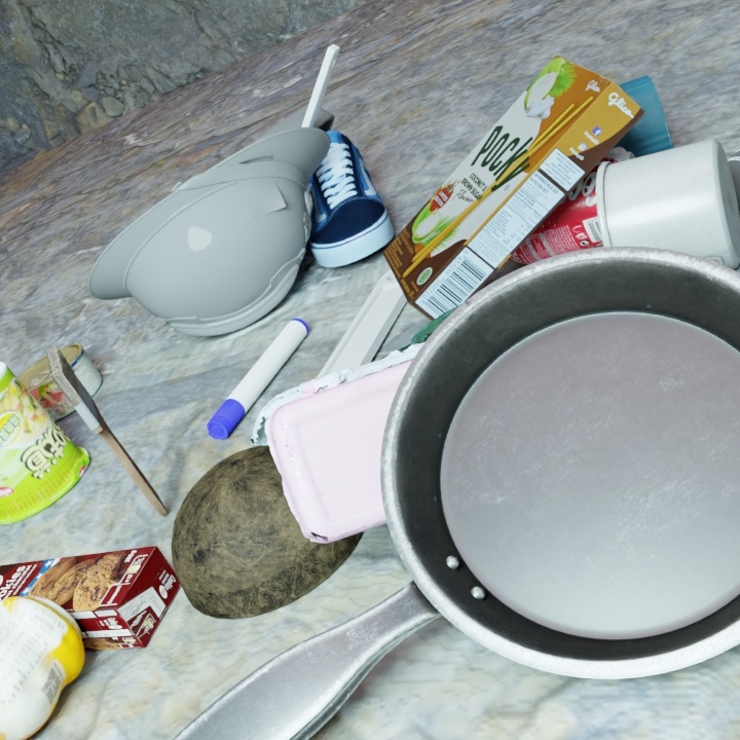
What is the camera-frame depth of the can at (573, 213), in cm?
69.2
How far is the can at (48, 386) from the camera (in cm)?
94.6
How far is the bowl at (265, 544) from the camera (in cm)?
55.5
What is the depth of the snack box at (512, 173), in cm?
65.7
